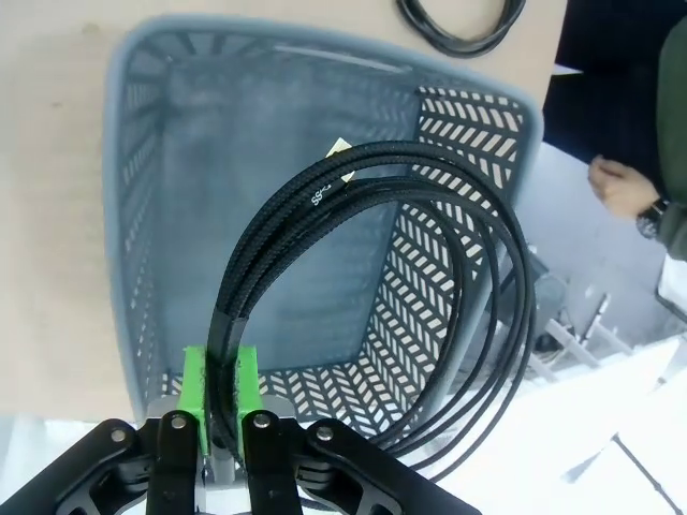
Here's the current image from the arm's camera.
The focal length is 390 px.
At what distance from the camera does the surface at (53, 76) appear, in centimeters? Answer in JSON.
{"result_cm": 23.9}

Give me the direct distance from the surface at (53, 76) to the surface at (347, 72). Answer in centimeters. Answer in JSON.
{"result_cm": 25.0}

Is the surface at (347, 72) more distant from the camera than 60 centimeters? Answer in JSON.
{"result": false}

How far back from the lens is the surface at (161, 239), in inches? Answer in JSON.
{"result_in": 12.4}

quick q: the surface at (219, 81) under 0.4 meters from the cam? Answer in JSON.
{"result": true}

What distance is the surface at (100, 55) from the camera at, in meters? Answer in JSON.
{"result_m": 0.241}

